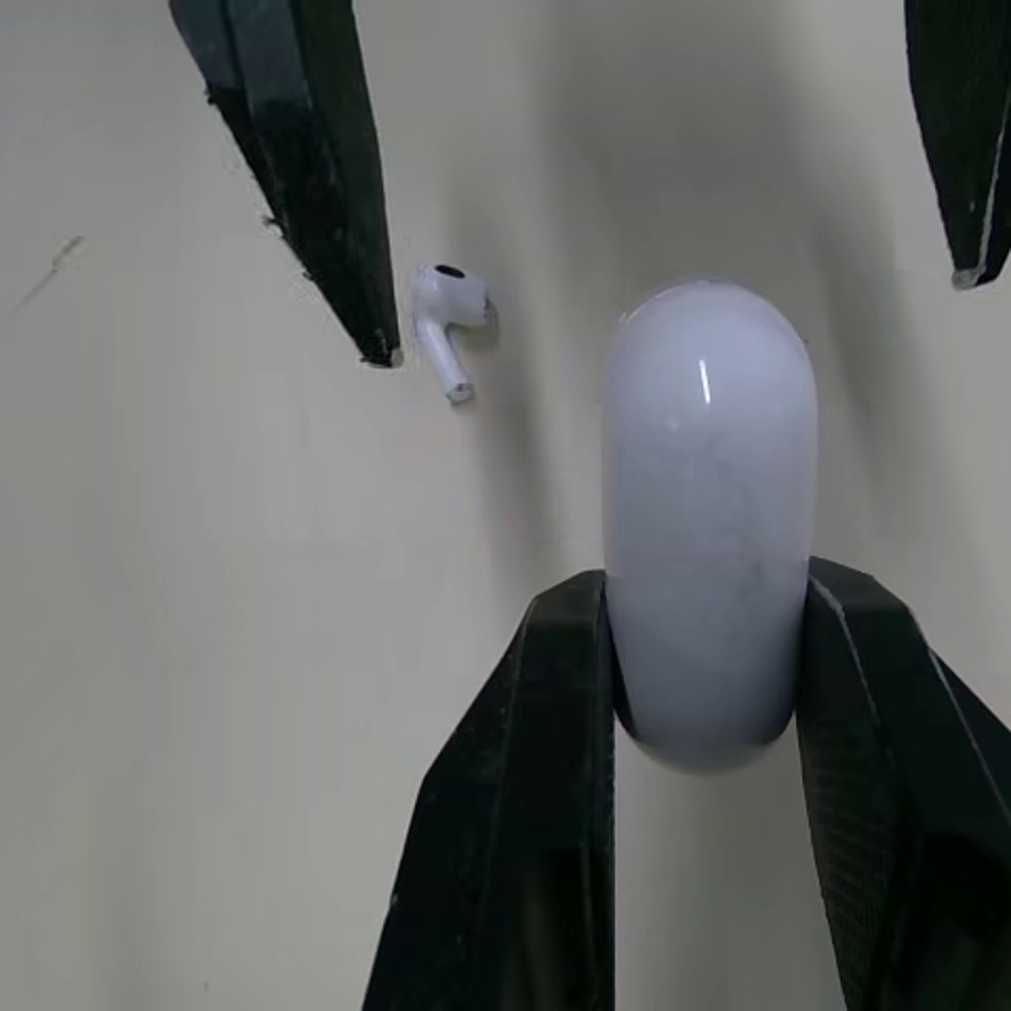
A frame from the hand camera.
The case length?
1.9 inches
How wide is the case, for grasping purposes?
0.8 inches
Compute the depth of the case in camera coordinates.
3.0 inches
